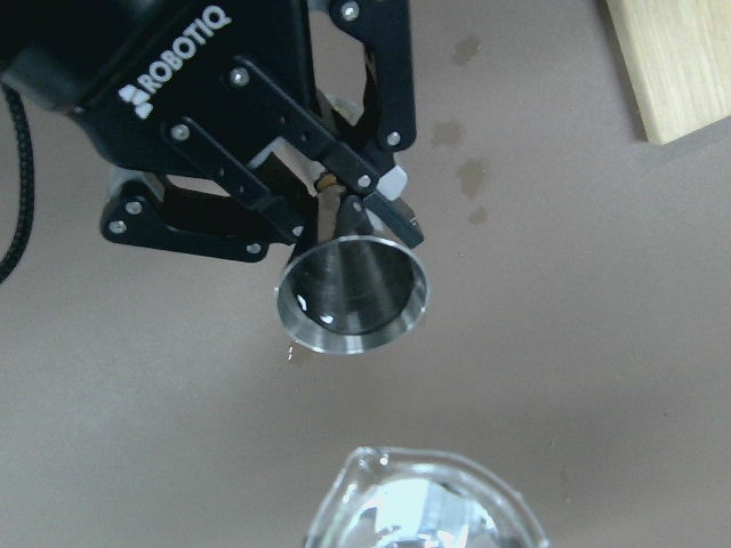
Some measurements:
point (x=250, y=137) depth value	17 cm
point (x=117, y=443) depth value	46 cm
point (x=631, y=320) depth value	40 cm
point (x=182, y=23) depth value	14 cm
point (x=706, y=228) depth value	37 cm
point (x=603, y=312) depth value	40 cm
